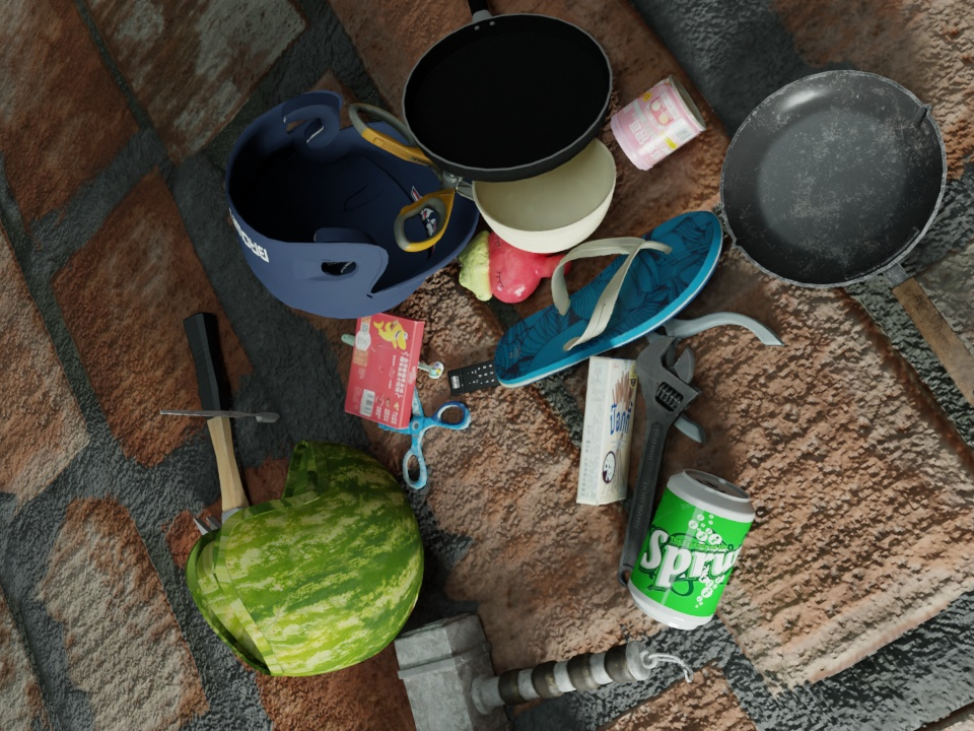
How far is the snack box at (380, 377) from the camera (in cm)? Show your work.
Opposite edges: (392, 314), (375, 423)
True size across the line of sight ≈ 13.2 cm
Apparent size = √((392 - 375)² + (423 - 314)²) = 110 px
Focal length ≈ 930 px
Distance from the camera = focal length × true size / apparent size = 930 × 13.2 / 110 = 111.6 cm
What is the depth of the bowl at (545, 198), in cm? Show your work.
Opposite edges: (481, 216), (616, 168)
True size across the line of sight ≈ 15.3 cm
Apparent size = √((616 - 481)² + (216 - 168)²) = 143 px
Distance from the camera = focal length × true size / apparent size = 930 × 15.3 / 143 = 99.5 cm
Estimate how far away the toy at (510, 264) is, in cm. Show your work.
Opposite edges: (464, 249), (551, 276)
True size across the line of sight ≈ 10.2 cm
Apparent size = √((551 - 464)² + (276 - 249)²) = 91 px
Distance from the camera = focal length × true size / apparent size = 930 × 10.2 / 91 = 104.2 cm
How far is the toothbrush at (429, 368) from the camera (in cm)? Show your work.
Opposite edges: (341, 341), (443, 372)
True size across the line of sight ≈ 13.2 cm
Apparent size = √((443 - 341)² + (372 - 341)²) = 107 px
Distance from the camera = focal length × true size / apparent size = 930 × 13.2 / 107 = 114.7 cm
